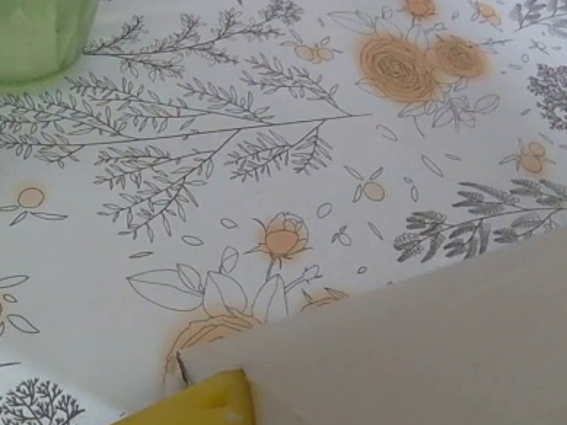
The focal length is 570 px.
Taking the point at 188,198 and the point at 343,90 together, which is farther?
the point at 343,90

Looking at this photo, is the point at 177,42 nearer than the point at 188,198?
No

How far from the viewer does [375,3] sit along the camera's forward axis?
30.1 centimetres

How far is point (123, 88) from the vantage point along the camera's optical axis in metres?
0.225

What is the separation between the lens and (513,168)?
0.269m

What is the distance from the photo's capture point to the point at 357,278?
21.4cm

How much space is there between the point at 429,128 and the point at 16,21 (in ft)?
0.588

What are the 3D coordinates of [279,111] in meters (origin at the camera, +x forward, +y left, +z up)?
(0.243, 0.002, 0.044)

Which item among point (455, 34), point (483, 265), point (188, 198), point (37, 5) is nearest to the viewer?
point (37, 5)

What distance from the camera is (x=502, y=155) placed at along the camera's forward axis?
0.890 ft

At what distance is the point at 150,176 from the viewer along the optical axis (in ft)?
0.684

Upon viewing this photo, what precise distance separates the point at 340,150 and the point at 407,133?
0.037 m

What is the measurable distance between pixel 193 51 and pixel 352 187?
9.1 cm

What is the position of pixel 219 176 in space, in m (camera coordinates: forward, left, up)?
(0.218, 0.025, 0.014)

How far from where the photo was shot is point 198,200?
0.690 feet

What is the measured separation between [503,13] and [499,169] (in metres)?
0.120

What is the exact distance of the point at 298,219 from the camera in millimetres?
219

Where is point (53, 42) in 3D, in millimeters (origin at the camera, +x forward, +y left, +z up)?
(190, 80, 59)

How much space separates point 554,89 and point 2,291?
285mm

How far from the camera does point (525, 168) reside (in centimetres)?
27.1

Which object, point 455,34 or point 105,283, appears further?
point 455,34

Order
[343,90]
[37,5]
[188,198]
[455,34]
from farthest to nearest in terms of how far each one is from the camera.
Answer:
[455,34] > [343,90] > [188,198] > [37,5]

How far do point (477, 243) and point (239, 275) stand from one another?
0.104 meters
